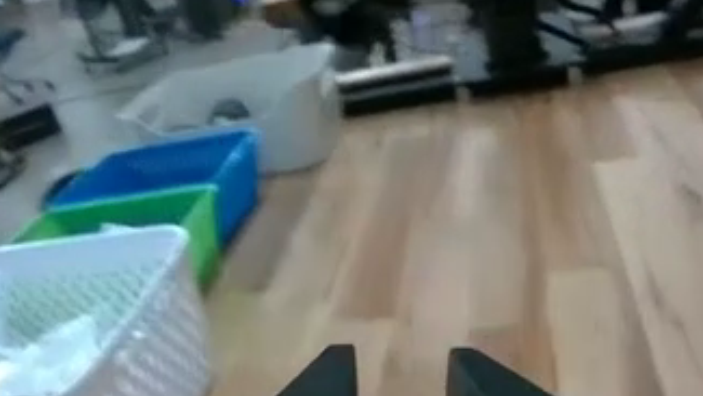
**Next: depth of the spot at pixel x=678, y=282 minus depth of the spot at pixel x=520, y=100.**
Around -32.6 cm.

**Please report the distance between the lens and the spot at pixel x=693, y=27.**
Around 69.4 cm.

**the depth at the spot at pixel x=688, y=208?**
Around 44.0 cm.

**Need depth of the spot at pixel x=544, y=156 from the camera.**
Around 56.5 cm.

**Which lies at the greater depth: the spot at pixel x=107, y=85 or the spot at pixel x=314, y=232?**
The spot at pixel x=107, y=85.

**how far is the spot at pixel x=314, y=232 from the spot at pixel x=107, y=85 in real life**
Around 486.3 cm.

